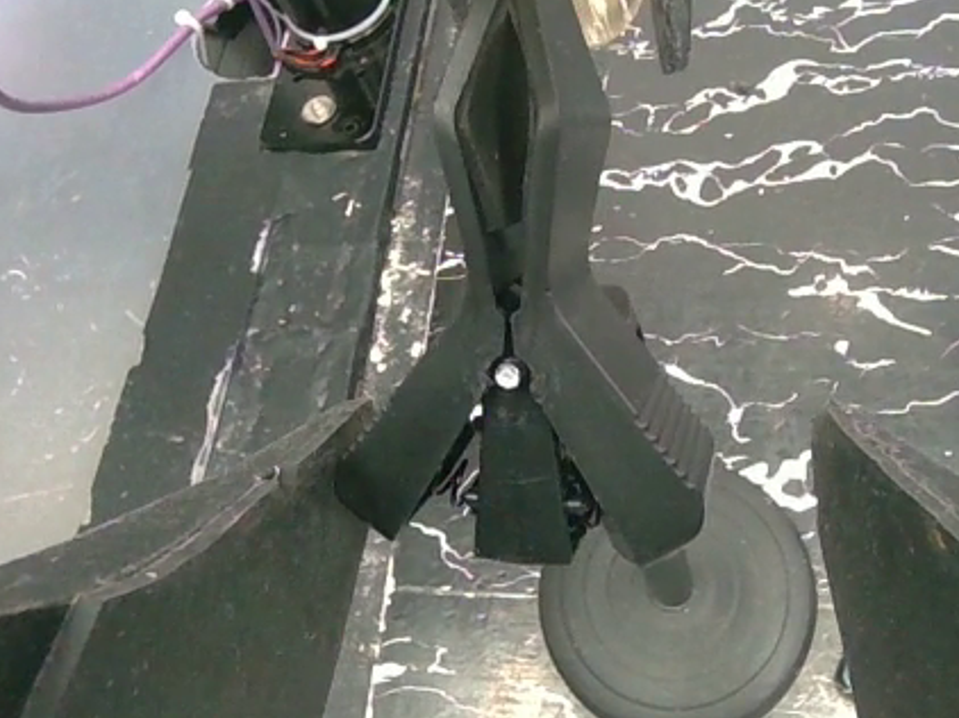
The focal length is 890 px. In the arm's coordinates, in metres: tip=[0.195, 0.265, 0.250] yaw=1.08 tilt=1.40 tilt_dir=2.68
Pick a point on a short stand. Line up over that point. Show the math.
Short stand: pixel (678, 623)
Spot straight below the gripper: (592, 422)
Error right in the image ≈ 0.003 m
Error up in the image ≈ 0.012 m (measured in the arm's xy plane; from this camera angle, the point appears below the landing spot)
Image right, in the arm's axes = (cos(yaw), sin(yaw)) = (cos(1.08), sin(1.08)) = (0.471, 0.882)
Image up, in the arm's axes = (-sin(yaw), cos(yaw)) = (-0.882, 0.471)
Move = error right × image right + error up × image up = 0.003 × (0.471, 0.882) + 0.012 × (-0.882, 0.471) = (-0.009, 0.008) m
New position = tip + move = (0.195, 0.265) + (-0.009, 0.008) = (0.186, 0.273) m
Length of the move = √((-0.009)² + 0.008²) = 0.012 m
Already lined up (within 0.02 m)? 0.012 < 0.02, so yes
